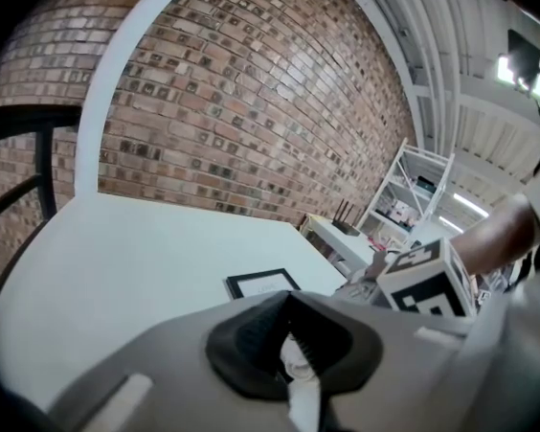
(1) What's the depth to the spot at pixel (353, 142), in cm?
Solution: 102.5 centimeters.
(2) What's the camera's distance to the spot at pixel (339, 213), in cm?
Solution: 140.3 centimeters.
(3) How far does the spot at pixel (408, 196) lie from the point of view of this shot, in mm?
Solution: 1730 millimeters.
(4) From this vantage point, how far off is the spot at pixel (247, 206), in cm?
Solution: 81.6 centimeters.
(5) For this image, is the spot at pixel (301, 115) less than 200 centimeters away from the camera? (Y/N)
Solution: Y.
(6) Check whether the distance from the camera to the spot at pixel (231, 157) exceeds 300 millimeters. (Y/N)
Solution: Y.
